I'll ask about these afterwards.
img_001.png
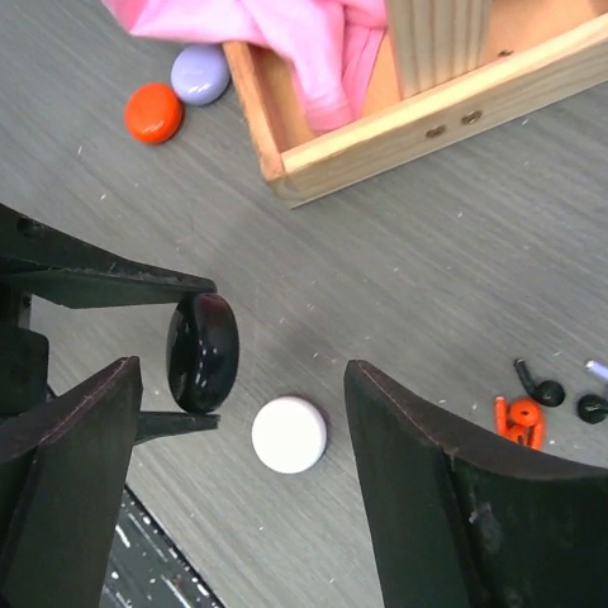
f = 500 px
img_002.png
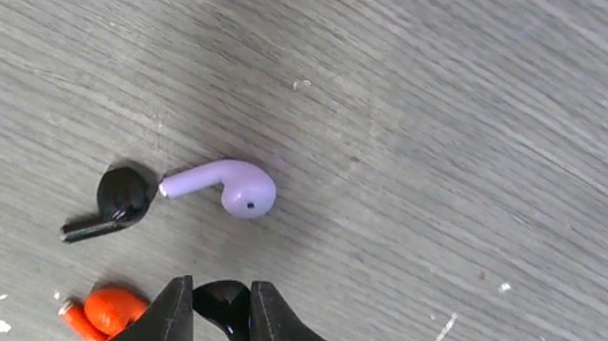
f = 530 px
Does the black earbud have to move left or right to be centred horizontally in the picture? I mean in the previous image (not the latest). Left.
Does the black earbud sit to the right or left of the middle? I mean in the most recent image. Left.
